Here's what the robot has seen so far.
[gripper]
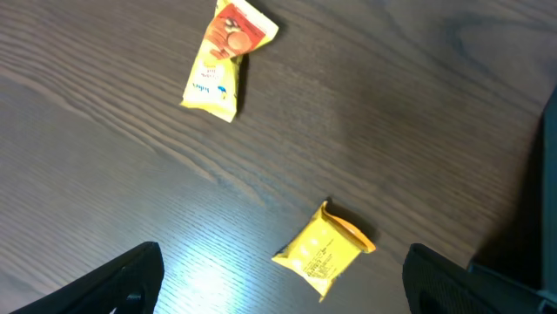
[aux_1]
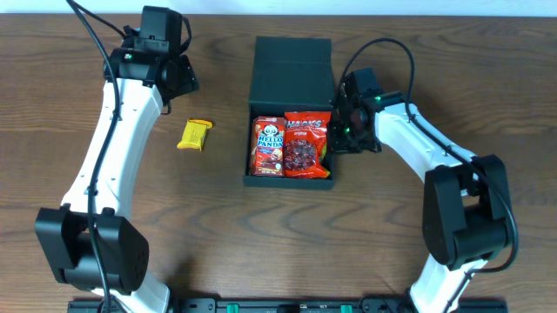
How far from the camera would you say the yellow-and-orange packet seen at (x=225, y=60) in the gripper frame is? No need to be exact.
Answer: Roughly 11 inches
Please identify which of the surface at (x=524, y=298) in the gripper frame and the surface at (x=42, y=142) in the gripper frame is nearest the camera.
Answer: The surface at (x=524, y=298) in the gripper frame
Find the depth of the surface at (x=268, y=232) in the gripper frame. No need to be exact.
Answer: Roughly 11 inches
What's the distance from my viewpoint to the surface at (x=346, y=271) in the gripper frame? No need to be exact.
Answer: Roughly 11 inches
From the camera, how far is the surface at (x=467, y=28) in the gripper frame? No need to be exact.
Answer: Roughly 11 inches
